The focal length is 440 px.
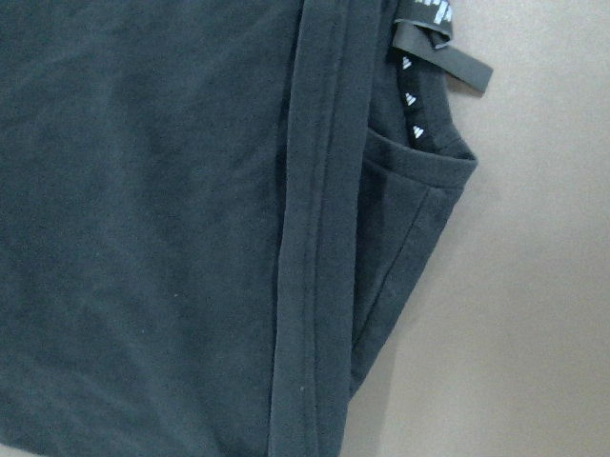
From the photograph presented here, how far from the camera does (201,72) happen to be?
24.6 centimetres

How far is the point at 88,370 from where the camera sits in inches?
9.17

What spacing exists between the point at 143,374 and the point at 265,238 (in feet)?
0.310

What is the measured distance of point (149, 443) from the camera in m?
0.228

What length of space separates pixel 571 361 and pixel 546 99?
0.449 feet

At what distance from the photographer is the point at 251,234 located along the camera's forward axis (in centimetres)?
23.5

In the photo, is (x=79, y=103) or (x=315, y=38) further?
(x=79, y=103)

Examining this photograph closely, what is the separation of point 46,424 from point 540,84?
322 mm

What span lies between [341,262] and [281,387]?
69 mm

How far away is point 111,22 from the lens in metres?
0.254

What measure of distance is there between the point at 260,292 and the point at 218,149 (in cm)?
8.1

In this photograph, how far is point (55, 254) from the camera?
0.795ft

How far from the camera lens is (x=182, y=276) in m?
0.234

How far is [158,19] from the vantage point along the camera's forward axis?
25.1 centimetres

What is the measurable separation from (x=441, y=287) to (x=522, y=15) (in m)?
0.154

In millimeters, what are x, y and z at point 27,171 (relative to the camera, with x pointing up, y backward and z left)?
(31, -249, 158)

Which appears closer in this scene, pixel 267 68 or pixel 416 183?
pixel 416 183

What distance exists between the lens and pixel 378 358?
0.230 metres

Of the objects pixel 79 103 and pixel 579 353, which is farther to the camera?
pixel 79 103

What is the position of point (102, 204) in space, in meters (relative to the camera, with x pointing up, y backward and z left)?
(0.013, -0.243, 0.112)

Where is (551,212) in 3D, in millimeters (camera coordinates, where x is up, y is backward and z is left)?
(7, -229, -128)
